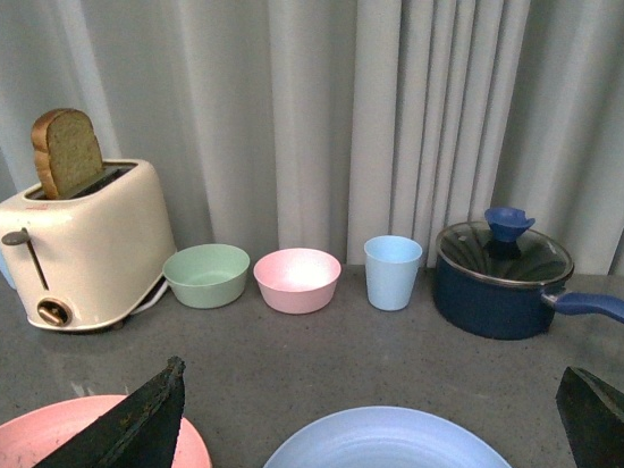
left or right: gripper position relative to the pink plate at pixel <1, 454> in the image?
Right.
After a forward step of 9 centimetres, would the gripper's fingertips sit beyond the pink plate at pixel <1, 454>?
Nope.
